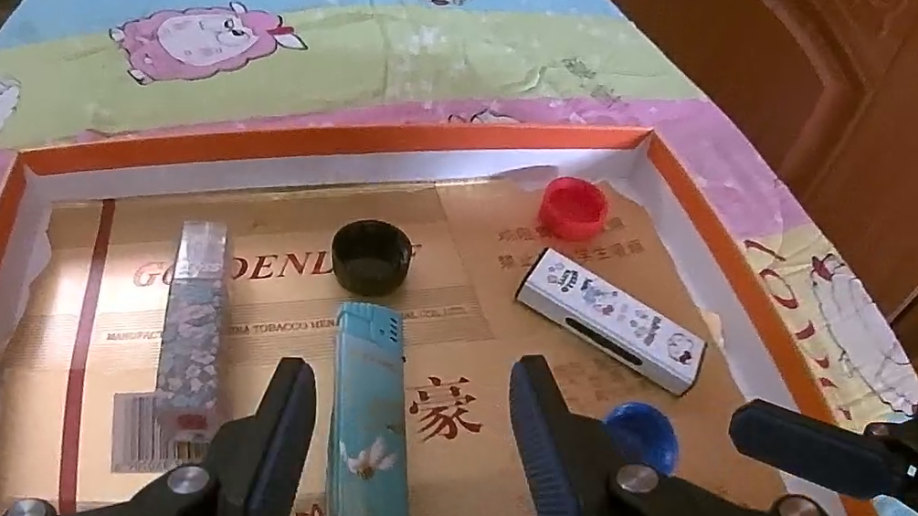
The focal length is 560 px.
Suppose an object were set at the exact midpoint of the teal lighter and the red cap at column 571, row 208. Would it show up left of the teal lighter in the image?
No.
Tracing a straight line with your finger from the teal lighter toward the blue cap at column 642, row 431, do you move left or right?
Right.
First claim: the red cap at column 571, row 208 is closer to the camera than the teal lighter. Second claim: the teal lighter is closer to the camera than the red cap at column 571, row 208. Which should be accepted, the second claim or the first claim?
The second claim.
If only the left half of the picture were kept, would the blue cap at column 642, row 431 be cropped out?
Yes.
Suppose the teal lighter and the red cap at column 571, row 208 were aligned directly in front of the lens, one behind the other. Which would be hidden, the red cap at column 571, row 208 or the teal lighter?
The red cap.
